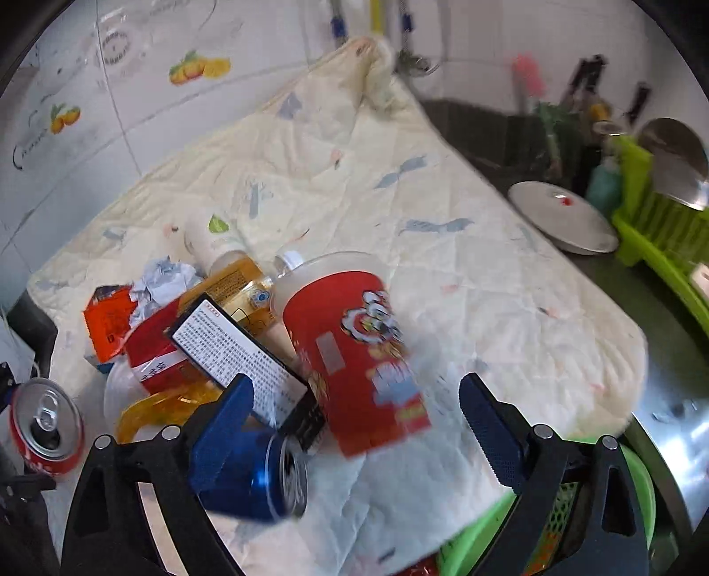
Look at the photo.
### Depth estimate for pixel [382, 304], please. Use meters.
0.165 meters

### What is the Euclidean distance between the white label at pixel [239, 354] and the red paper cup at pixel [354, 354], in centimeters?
8.1 centimeters

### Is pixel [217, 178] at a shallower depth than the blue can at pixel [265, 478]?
No

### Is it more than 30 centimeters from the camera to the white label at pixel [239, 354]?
No

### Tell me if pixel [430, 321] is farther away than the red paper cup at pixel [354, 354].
Yes

